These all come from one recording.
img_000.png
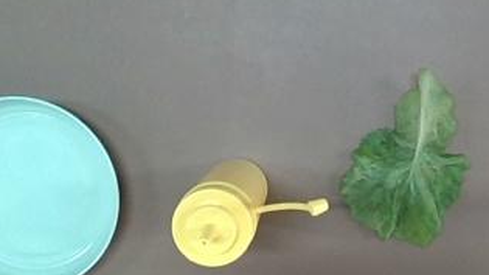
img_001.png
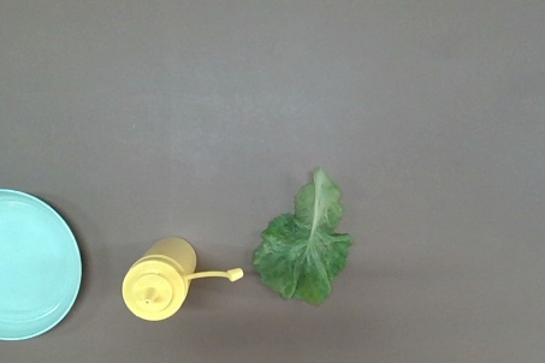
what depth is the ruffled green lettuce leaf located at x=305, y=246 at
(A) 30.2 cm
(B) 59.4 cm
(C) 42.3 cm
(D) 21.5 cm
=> (B)
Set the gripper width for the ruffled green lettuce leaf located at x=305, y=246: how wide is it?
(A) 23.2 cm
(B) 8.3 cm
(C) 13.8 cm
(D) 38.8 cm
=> (C)
